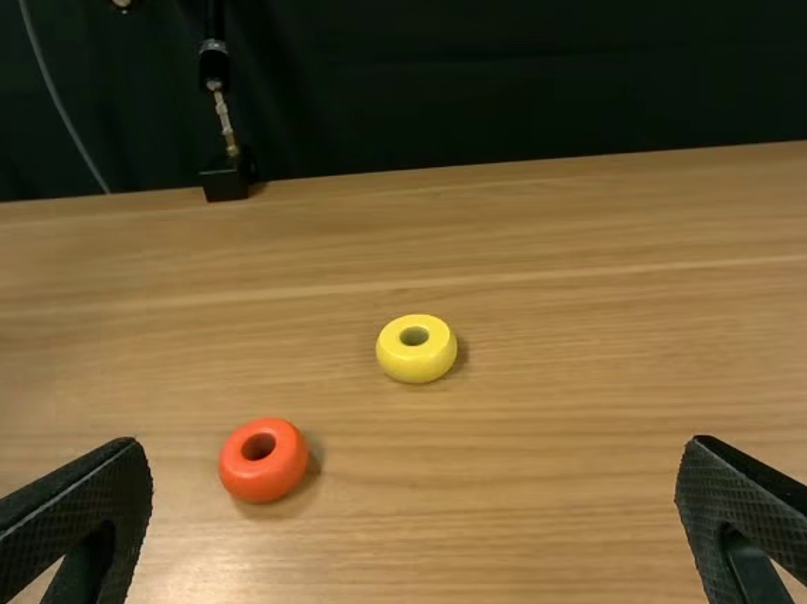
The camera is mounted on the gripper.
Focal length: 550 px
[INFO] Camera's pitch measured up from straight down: 55 degrees
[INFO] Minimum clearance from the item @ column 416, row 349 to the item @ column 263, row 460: 6.6 cm
